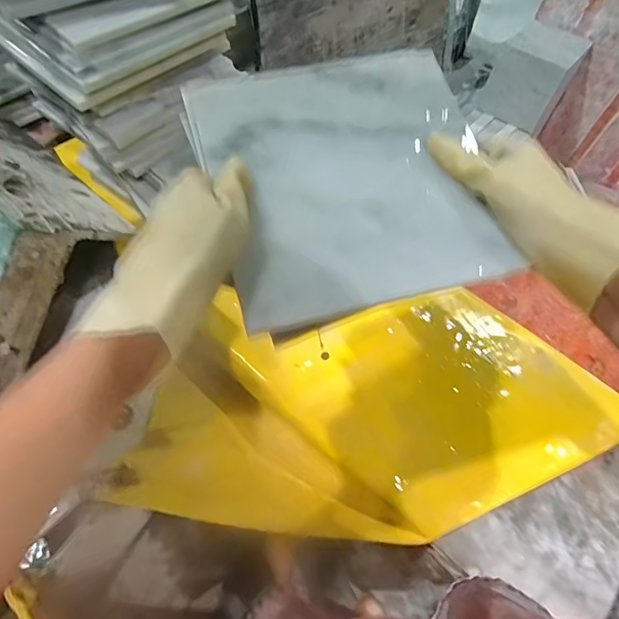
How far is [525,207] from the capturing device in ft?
0.946

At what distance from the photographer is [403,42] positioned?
1.550 metres

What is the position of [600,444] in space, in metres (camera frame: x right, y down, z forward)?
(0.356, 0.165, 0.538)

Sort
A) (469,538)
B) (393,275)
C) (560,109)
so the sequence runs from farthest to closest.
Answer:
(560,109) > (469,538) > (393,275)

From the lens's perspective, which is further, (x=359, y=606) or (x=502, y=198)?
(x=359, y=606)

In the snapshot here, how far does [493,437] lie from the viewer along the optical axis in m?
0.538

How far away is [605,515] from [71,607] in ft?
2.092

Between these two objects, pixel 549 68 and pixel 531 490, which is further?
pixel 549 68

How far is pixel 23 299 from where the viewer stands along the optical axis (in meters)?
0.397

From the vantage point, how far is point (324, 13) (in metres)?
1.310

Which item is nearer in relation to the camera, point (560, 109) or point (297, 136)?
point (297, 136)

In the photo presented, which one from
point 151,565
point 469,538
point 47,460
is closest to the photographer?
point 47,460

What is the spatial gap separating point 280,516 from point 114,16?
559 millimetres

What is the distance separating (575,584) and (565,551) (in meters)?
0.031

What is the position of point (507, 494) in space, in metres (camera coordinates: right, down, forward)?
(0.230, 0.214, 0.510)

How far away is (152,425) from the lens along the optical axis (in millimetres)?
566

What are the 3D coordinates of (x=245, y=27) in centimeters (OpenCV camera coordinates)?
(-12.9, -56.7, 88.3)

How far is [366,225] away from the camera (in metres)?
0.301

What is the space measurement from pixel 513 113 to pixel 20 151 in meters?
1.379

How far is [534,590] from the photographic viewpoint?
453mm

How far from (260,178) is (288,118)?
0.059 metres

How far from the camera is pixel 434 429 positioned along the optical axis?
0.555m

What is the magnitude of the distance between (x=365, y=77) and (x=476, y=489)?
444mm
